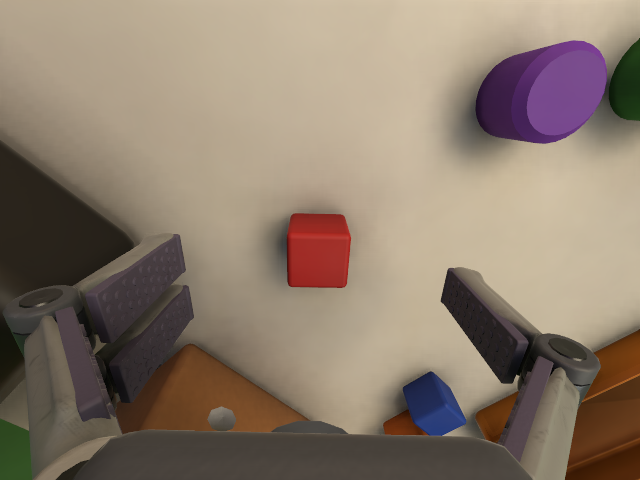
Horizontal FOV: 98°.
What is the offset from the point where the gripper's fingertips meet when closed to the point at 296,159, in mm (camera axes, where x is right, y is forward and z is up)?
(-12, 28, 65)

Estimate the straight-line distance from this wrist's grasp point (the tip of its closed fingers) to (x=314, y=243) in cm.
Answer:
2.2

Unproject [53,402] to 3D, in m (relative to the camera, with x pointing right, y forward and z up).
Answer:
(-0.047, 0.049, -0.029)

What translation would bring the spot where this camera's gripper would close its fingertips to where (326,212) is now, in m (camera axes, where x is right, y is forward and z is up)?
(0.006, 0.042, 0.036)

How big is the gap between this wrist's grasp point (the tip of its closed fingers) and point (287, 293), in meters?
0.073

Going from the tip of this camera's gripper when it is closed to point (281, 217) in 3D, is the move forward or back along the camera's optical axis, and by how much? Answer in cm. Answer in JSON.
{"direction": "forward", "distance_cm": 4.3}

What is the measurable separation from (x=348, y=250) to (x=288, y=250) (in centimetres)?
3.2

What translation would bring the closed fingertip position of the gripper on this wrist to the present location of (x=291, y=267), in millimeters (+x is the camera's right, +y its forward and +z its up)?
(-14, 19, 4)

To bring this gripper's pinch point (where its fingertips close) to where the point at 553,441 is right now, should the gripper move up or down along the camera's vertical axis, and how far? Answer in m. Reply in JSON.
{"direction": "down", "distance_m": 0.024}

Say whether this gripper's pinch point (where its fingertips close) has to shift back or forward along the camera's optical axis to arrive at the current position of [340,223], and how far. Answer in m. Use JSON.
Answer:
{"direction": "forward", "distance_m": 0.026}

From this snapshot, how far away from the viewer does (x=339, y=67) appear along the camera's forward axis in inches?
5.55

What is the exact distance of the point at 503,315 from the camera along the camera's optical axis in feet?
0.312

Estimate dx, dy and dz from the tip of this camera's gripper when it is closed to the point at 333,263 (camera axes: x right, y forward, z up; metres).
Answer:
(0.009, 0.019, 0.007)

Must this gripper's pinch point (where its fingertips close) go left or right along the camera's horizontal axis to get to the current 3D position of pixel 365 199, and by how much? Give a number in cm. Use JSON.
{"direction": "right", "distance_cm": 3.0}

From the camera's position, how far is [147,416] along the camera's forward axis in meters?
0.162

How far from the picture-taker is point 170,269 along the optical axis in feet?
0.378

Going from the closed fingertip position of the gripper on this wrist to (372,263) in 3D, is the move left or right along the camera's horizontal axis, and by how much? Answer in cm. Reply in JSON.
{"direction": "right", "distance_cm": 3.8}

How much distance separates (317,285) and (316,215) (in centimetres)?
4.2

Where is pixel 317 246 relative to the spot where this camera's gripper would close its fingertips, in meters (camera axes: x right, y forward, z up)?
(0.000, 0.014, 0.016)

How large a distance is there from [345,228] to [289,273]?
0.129ft
